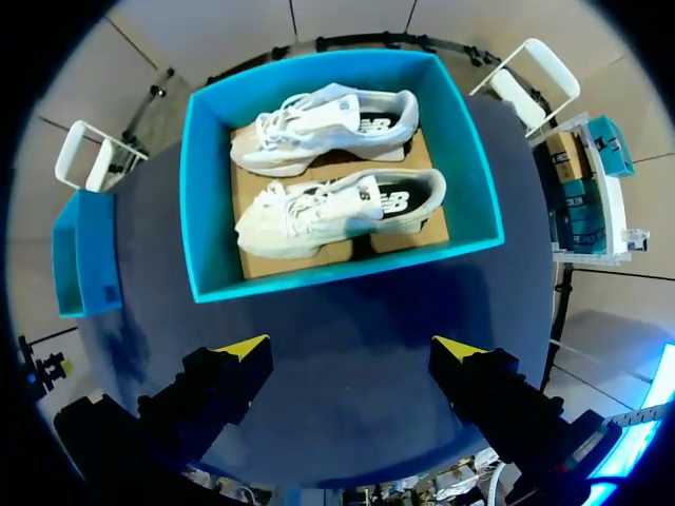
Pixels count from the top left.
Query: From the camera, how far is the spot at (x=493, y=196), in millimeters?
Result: 220 millimeters
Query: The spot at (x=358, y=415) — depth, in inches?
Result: 14.4 inches
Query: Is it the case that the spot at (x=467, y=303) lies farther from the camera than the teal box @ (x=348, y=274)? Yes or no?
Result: Yes
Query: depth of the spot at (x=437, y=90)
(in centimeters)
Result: 24.5 centimeters
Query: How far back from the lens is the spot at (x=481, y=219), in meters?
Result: 0.253 meters
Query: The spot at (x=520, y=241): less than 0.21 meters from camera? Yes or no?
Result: No
